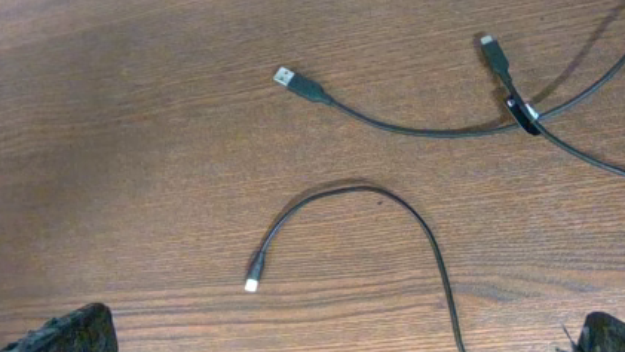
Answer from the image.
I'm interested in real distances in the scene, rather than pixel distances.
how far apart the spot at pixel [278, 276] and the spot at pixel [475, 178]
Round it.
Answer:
about 0.16 metres
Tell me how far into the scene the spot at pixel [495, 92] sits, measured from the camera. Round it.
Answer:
about 0.34 metres
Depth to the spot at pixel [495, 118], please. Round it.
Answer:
about 0.34 metres
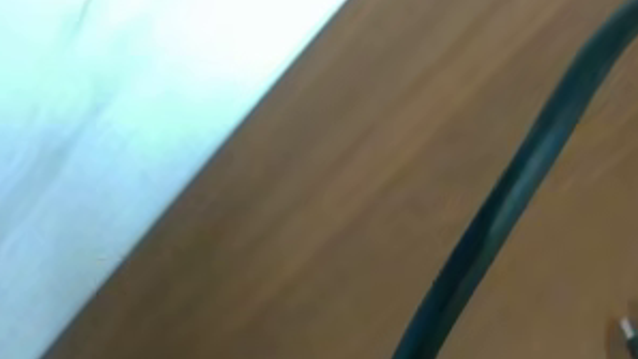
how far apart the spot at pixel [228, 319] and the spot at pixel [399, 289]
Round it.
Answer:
about 0.17 metres
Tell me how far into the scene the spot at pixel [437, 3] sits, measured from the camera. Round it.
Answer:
about 0.51 metres
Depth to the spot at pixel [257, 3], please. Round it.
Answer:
about 0.54 metres
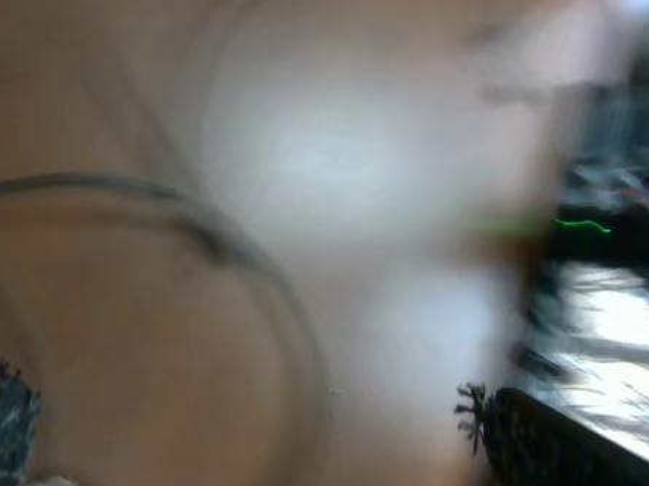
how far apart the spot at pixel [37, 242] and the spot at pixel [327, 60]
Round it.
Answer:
about 0.20 metres
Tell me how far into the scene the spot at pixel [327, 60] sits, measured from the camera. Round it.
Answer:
about 0.30 metres
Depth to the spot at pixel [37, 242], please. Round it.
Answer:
about 0.18 metres
